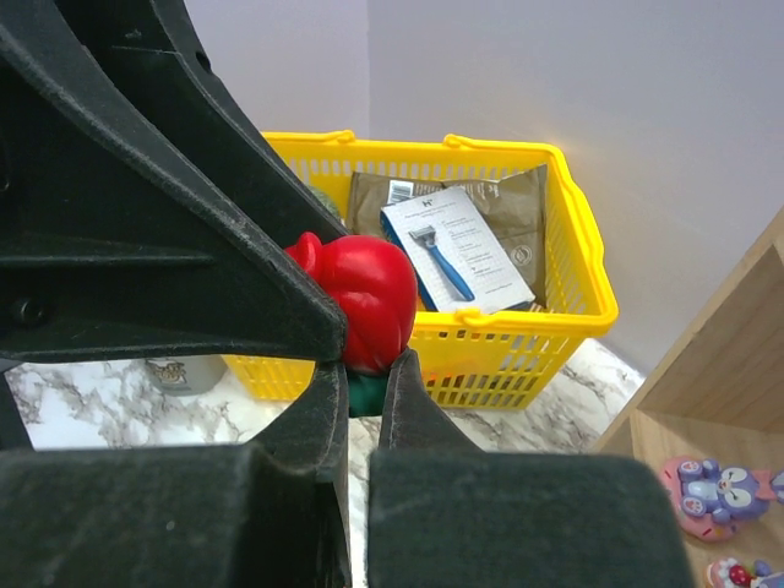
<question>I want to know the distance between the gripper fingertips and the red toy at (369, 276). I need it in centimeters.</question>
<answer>It measures 4 centimeters.</answer>
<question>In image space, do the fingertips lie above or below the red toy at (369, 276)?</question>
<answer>The fingertips appear below the red toy at (369, 276) in the 2D image.</answer>
